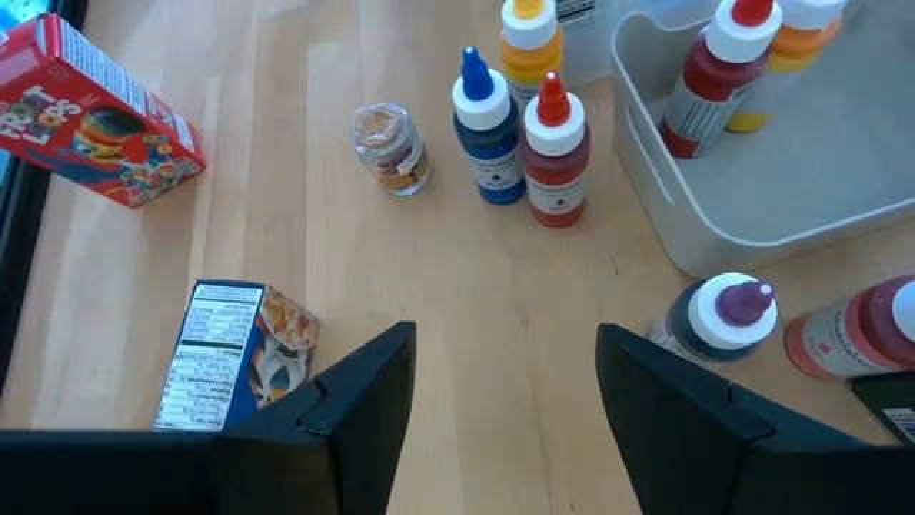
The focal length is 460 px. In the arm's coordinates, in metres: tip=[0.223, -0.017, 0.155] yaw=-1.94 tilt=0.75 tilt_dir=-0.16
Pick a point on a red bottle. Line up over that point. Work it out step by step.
Red bottle: pixel (555, 158)
Where the gripper would land: (535, 402)
Error right in the image ≈ 0.020 m
Error up in the image ≈ 0.104 m
Image right, in the arm's axes = (cos(yaw), sin(yaw)) = (cos(-1.94), sin(-1.94)) = (-0.361, -0.933)
Image up, in the arm's axes = (-sin(yaw), cos(yaw)) = (0.933, -0.361)
Move = error right · image right + error up · image up = 0.020 · (-0.361, -0.933) + 0.104 · (0.933, -0.361) = (0.090, -0.056) m
Target = tip + move = (0.223, -0.017) + (0.090, -0.056) = (0.313, -0.073) m
Distance to move = √(0.090² + (-0.056)²) = 0.106 m
Already lined up (within 0.02 m)? 0.106 ≥ 0.02, so no
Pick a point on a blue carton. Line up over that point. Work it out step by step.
Blue carton: pixel (235, 351)
Where the gripper would land: (535, 402)
Error right in the image ≈ -0.140 m
Error up in the image ≈ 0.020 m
Image right, in the arm's axes = (cos(yaw), sin(yaw)) = (cos(-1.94), sin(-1.94)) = (-0.361, -0.933)
Image up, in the arm's axes = (-sin(yaw), cos(yaw)) = (0.933, -0.361)
Move = error right · image right + error up · image up = -0.140 · (-0.361, -0.933) + 0.020 · (0.933, -0.361) = (0.069, 0.123) m
Target = tip + move = (0.223, -0.017) + (0.069, 0.123) = (0.292, 0.106) m
Distance to move = √(0.069² + 0.123²) = 0.141 m
Already lined up (within 0.02 m)? 0.141 ≥ 0.02, so no
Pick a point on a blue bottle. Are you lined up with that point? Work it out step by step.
Blue bottle: pixel (488, 136)
Where the gripper would land: (535, 402)
Error right in the image ≈ -0.012 m
Error up in the image ≈ 0.123 m
Image right, in the arm's axes = (cos(yaw), sin(yaw)) = (cos(-1.94), sin(-1.94)) = (-0.361, -0.933)
Image up, in the arm's axes = (-sin(yaw), cos(yaw)) = (0.933, -0.361)
Move = error right · image right + error up · image up = -0.012 · (-0.361, -0.933) + 0.123 · (0.933, -0.361) = (0.119, -0.033) m
Target = tip + move = (0.223, -0.017) + (0.119, -0.033) = (0.342, -0.050) m
Distance to move = √(0.119² + (-0.033)²) = 0.123 m
Lined up (within 0.02 m)? 0.123 ≥ 0.02, so no
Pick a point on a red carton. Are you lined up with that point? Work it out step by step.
Red carton: pixel (93, 116)
Where the gripper would land: (535, 402)
Error right in the image ≈ -0.263 m
Error up in the image ≈ 0.170 m
Image right, in the arm's axes = (cos(yaw), sin(yaw)) = (cos(-1.94), sin(-1.94)) = (-0.361, -0.933)
Image up, in the arm's axes = (-sin(yaw), cos(yaw)) = (0.933, -0.361)
Move = error right · image right + error up · image up = -0.263 · (-0.361, -0.933) + 0.170 · (0.933, -0.361) = (0.254, 0.184) m
Target = tip + move = (0.223, -0.017) + (0.254, 0.184) = (0.477, 0.167) m
Distance to move = √(0.254² + 0.184²) = 0.314 m
Lined up (within 0.02 m)? 0.314 ≥ 0.02, so no
